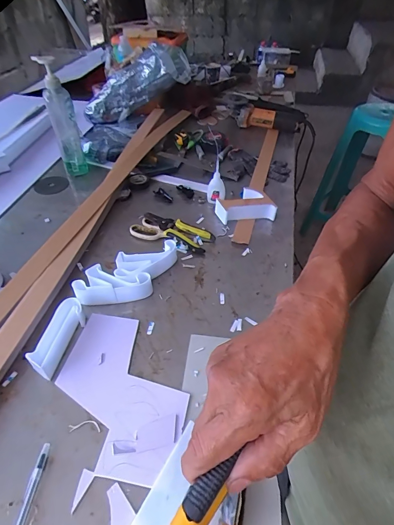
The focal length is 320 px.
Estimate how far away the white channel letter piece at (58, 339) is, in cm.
52.1
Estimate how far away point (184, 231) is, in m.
0.729
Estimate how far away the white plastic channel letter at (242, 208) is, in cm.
78.6
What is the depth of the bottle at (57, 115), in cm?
84.3
